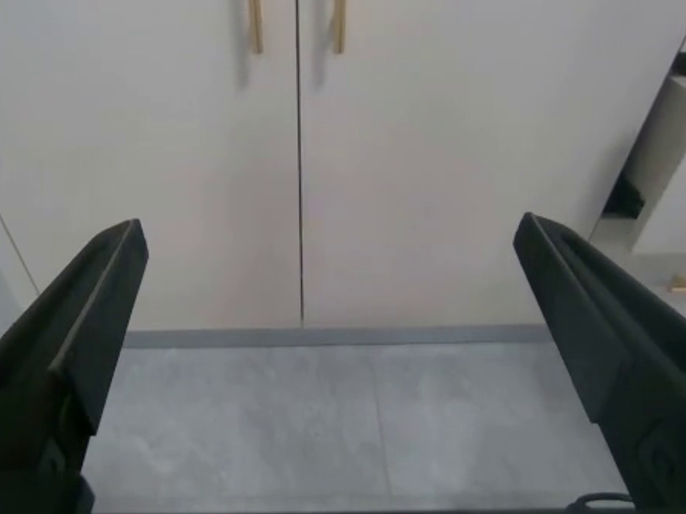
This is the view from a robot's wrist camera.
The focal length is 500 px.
Pixel x=412, y=207 farther than pixel x=616, y=57 by? Use cm. Format: JSON

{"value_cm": 12}

Give the range difference of pixel x=178, y=411 relative to pixel x=445, y=20. Use cm. Format: JSON

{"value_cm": 33}

What depth does the camera see pixel x=657, y=54 at? Use cm. Format: JSON

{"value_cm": 57}

Estimate how far from the lens the cabinet doors at x=298, y=128 is. Use cm. Format: JSON

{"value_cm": 59}

how much deeper in the frame is pixel x=654, y=198 than pixel x=201, y=19
Use cm. Format: JSON

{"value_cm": 14}

Work out how far the cabinet doors at x=298, y=128 is from pixel x=178, y=411. Use cm. Format: JSON

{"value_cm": 55}

